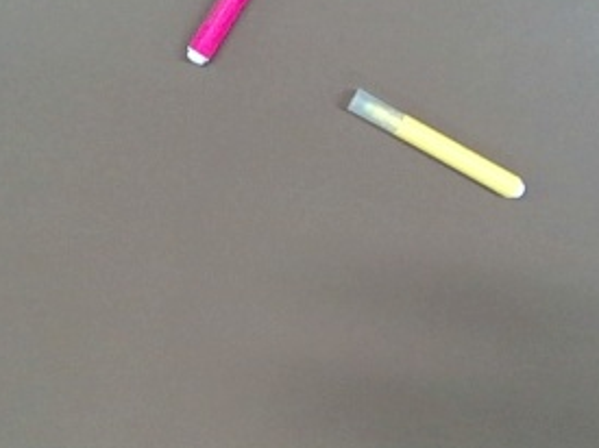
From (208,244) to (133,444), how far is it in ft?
0.522

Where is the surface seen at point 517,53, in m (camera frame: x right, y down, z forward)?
(0.144, -0.113, 0.561)

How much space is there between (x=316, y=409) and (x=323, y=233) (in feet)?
0.430

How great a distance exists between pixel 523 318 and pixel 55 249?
1.086 ft

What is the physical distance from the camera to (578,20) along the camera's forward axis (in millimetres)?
559

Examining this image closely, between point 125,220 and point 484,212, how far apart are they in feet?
0.806

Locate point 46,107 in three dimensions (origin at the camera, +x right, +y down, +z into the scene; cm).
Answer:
(-16.5, -7.6, 54.5)

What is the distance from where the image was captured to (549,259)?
23.48 inches

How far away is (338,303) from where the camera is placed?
59.2cm

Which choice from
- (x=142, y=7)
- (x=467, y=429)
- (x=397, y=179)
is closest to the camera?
(x=142, y=7)

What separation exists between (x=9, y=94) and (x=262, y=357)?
248 mm

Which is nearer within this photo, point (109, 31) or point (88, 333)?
point (109, 31)

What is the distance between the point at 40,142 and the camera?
1.806 feet

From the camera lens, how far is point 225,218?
1.877 ft

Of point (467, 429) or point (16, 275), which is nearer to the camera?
point (16, 275)

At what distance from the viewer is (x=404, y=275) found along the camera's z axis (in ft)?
1.939

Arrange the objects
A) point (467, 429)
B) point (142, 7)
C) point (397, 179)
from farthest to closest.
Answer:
point (467, 429) → point (397, 179) → point (142, 7)

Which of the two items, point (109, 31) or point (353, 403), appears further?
point (353, 403)

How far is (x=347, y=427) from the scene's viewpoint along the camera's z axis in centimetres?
61.4

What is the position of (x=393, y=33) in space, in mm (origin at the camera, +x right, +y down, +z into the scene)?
(61, -125, 552)

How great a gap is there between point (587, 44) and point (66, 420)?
0.443 m

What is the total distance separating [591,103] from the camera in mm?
573

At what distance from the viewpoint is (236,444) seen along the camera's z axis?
611 mm
